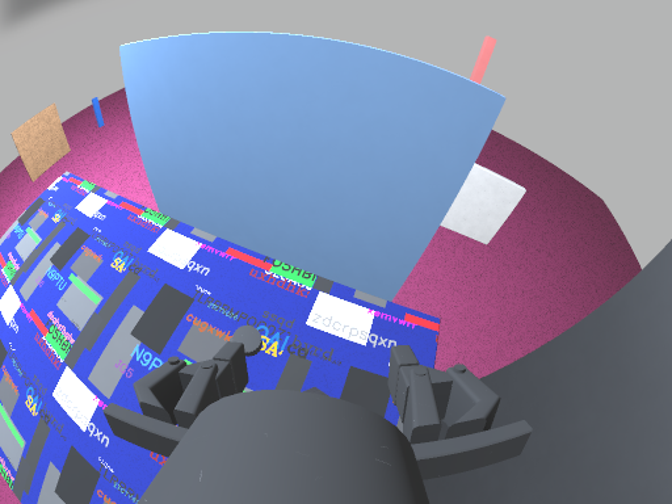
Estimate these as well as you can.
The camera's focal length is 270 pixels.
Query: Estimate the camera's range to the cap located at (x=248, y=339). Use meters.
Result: 0.319 meters.
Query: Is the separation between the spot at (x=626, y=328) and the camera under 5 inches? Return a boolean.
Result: False
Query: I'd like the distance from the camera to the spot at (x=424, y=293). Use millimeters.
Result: 1294 millimeters.
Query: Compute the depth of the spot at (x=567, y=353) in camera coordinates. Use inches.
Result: 12.5 inches.
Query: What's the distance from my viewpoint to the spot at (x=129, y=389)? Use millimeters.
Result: 249 millimeters.
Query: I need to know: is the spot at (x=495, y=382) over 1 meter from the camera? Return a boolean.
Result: False
